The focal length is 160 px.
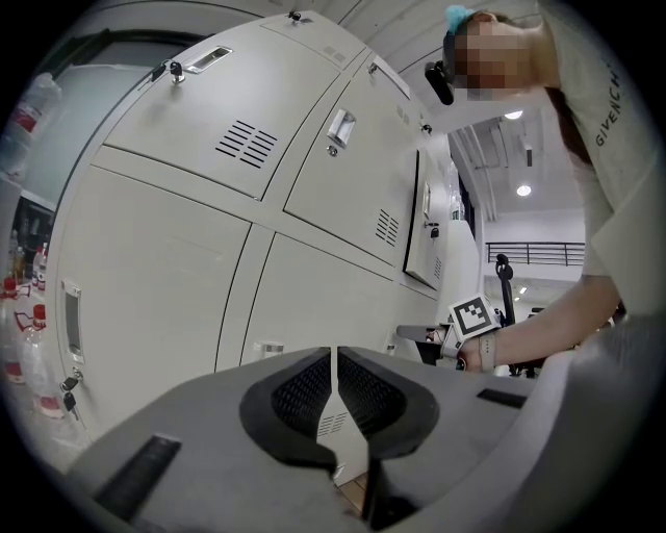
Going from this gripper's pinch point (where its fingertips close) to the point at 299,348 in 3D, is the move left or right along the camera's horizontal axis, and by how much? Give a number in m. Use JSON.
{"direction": "left", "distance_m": 0.059}

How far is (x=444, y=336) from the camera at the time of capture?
0.778ft

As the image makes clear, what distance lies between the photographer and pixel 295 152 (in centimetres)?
20.3

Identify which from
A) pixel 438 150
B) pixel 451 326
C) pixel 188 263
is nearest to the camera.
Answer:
pixel 188 263

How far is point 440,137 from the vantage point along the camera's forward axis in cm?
60.0

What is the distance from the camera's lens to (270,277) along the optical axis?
0.637 ft

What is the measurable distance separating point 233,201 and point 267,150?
3.54 inches

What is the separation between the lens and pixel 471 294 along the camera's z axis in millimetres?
688

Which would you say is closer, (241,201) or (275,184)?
(241,201)

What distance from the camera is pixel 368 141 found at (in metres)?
0.290

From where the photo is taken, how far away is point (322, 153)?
22.9 centimetres

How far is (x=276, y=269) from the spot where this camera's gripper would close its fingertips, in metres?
0.130

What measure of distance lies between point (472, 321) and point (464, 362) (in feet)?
0.240

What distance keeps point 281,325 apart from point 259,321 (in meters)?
0.031

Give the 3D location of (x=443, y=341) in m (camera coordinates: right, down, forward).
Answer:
(0.202, 0.140, 0.236)

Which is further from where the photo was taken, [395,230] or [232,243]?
[395,230]

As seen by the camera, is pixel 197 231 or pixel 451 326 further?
pixel 451 326

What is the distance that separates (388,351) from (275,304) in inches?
11.80

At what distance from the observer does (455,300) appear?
50.8cm

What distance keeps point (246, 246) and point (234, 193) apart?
0.068m

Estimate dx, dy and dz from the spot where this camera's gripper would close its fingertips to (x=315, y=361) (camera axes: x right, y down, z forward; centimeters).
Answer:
(-1.9, 0.5, -2.3)

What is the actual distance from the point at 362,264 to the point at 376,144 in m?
0.284

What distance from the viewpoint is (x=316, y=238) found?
23.0 cm

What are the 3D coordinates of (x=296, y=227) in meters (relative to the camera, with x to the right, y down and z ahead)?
(-0.052, -0.053, 0.212)

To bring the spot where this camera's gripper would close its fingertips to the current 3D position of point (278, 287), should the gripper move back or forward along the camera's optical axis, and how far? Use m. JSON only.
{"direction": "forward", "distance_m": 0.090}

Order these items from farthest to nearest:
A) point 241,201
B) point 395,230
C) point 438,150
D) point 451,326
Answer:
point 438,150
point 395,230
point 451,326
point 241,201

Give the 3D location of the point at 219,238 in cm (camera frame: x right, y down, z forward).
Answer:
(-13.3, -3.2, 15.9)
